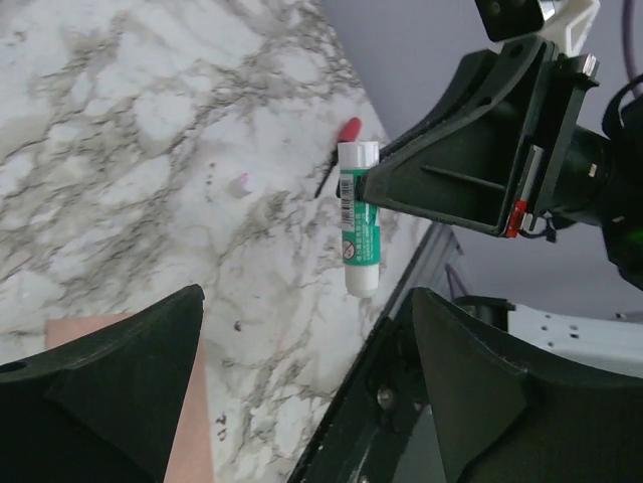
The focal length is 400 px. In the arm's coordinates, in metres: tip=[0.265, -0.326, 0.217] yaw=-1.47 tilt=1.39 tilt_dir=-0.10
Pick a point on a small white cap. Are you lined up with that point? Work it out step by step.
Small white cap: pixel (363, 279)
Spot straight below the gripper: (103, 354)
Gap right in the picture ≈ 0.052 m
Gap up in the picture ≈ 0.024 m
Picture right, in the arm's axes = (cos(yaw), sin(yaw)) = (cos(-1.47), sin(-1.47)) = (0.101, -0.995)
Picture up, in the arm's axes = (-sin(yaw), cos(yaw)) = (0.995, 0.101)
Move = gap right · picture right + gap up · picture up = 0.052 · (0.101, -0.995) + 0.024 · (0.995, 0.101) = (0.029, -0.049) m
New position = tip + move = (0.265, -0.326) + (0.029, -0.049) = (0.294, -0.375) m
Length of the move = √(0.029² + (-0.049)²) = 0.057 m
Lined up (within 0.02 m)? 0.057 ≥ 0.02, so no
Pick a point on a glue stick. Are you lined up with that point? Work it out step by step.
Glue stick: pixel (358, 156)
Spot straight below the gripper: (103, 354)
Gap right in the picture ≈ 0.025 m
Gap up in the picture ≈ 0.074 m
Picture right, in the arm's axes = (cos(yaw), sin(yaw)) = (cos(-1.47), sin(-1.47)) = (0.101, -0.995)
Picture up, in the arm's axes = (-sin(yaw), cos(yaw)) = (0.995, 0.101)
Move = gap right · picture right + gap up · picture up = 0.025 · (0.101, -0.995) + 0.074 · (0.995, 0.101) = (0.076, -0.017) m
New position = tip + move = (0.265, -0.326) + (0.076, -0.017) = (0.341, -0.343) m
Length of the move = √(0.076² + (-0.017)²) = 0.078 m
Lined up (within 0.02 m)? 0.078 ≥ 0.02, so no
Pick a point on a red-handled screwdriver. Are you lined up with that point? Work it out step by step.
Red-handled screwdriver: pixel (349, 133)
Spot straight below the gripper: (103, 354)
Gap right in the picture ≈ 0.246 m
Gap up in the picture ≈ 0.331 m
Picture right, in the arm's axes = (cos(yaw), sin(yaw)) = (cos(-1.47), sin(-1.47)) = (0.101, -0.995)
Picture up, in the arm's axes = (-sin(yaw), cos(yaw)) = (0.995, 0.101)
Move = gap right · picture right + gap up · picture up = 0.246 · (0.101, -0.995) + 0.331 · (0.995, 0.101) = (0.354, -0.211) m
New position = tip + move = (0.265, -0.326) + (0.354, -0.211) = (0.619, -0.537) m
Length of the move = √(0.354² + (-0.211)²) = 0.412 m
Lined up (within 0.02 m)? 0.412 ≥ 0.02, so no
